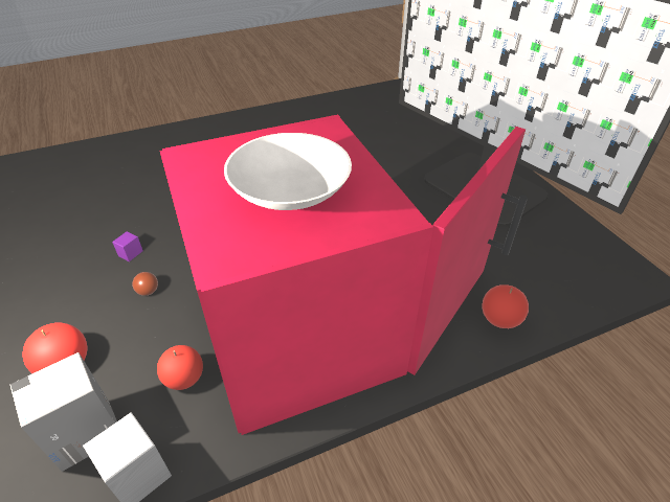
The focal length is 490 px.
(1) how far is it point (215, 254) to the bowl @ (288, 170)
I need it in cm. Round it. Just the number.
Solution: 16
(2) How much distance lies between point (328, 499) and the box @ (63, 409), point to point in cm? Round it. Just the number.
Solution: 90
(3) Is the block @ (128, 460) further away from the camera than point (309, 469)? Yes or no?
Solution: No
(4) How far away does the bowl @ (288, 170) sit from the point where this was shot in cm? Round it. Just the number.
Solution: 59
(5) Range to the box @ (63, 409) in cm? Round it. Just the number.
Solution: 55
(6) What depth would a depth sensor at the camera report for point (328, 499) in cm? Round it. Just the number.
Solution: 126
